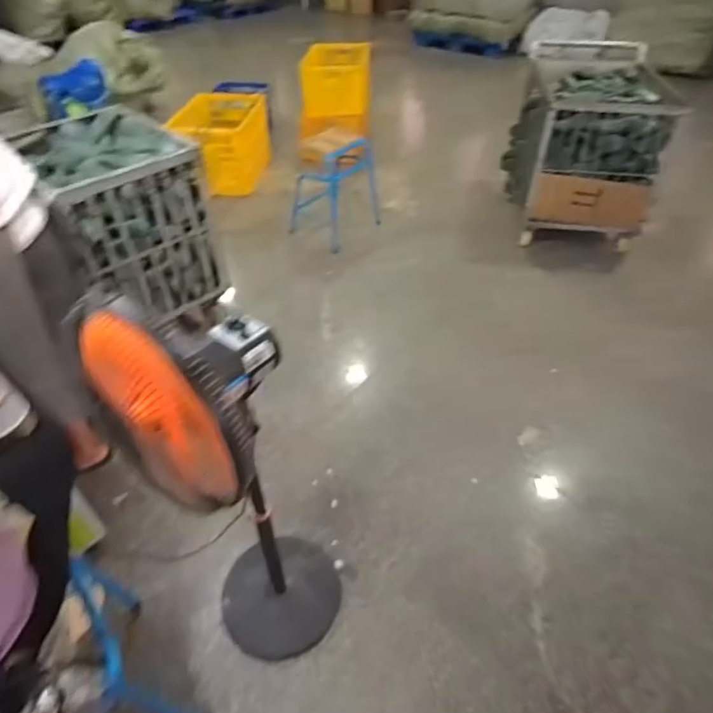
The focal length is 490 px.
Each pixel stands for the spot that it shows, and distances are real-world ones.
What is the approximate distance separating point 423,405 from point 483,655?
0.854 metres

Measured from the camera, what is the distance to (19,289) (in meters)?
1.187

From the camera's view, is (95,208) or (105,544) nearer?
(105,544)

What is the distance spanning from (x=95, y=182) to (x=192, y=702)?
59.67 inches

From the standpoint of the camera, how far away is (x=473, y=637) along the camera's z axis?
1329 millimetres

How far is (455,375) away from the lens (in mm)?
1924

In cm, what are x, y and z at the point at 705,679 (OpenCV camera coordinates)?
(86.8, 80.4, 123.2)

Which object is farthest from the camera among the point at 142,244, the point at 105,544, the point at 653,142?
the point at 653,142

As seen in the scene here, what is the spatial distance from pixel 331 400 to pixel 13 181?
1161mm

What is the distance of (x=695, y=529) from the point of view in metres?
1.470

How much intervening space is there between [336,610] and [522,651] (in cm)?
50.1

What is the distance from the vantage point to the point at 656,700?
1.213 m

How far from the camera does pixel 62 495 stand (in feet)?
3.344

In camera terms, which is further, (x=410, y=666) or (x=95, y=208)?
(x=95, y=208)

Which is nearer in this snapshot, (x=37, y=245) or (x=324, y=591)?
(x=37, y=245)

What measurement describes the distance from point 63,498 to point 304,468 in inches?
37.34

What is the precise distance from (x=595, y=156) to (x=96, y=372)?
257.2 centimetres

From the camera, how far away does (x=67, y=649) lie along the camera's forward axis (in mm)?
946

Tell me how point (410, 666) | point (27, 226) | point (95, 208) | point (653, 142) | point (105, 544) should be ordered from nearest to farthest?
point (27, 226)
point (410, 666)
point (105, 544)
point (95, 208)
point (653, 142)

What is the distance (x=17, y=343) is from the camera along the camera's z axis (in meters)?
1.248

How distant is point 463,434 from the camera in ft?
5.988

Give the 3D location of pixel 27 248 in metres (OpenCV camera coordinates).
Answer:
(-0.775, -0.254, 1.165)

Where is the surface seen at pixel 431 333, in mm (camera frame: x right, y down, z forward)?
(298, -90, 1973)
